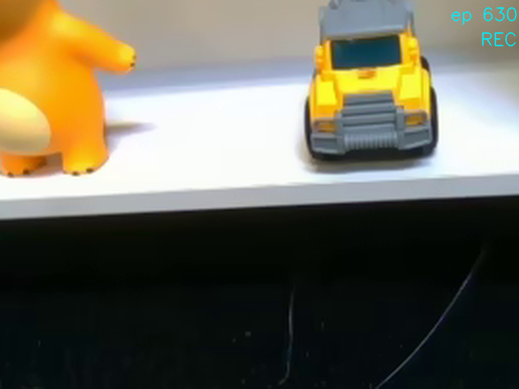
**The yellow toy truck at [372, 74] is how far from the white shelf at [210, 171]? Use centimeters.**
10 centimetres.

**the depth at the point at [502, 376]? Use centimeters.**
29 centimetres.

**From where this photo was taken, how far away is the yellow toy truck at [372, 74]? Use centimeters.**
28 centimetres.

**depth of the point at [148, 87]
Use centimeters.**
46 centimetres.

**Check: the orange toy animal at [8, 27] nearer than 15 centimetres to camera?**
No.

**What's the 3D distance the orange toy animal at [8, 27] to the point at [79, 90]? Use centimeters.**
4 centimetres.

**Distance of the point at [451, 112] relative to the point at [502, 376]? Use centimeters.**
15 centimetres.

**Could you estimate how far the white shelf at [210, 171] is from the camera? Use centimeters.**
33 centimetres.

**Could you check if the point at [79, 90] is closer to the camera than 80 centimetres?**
Yes.

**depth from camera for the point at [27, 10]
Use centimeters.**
31 centimetres.

